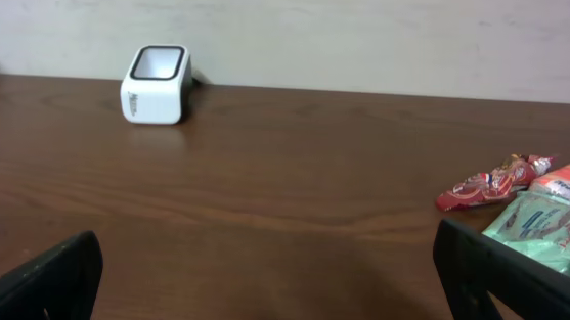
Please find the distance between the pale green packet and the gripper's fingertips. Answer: Roughly 31.0 cm.
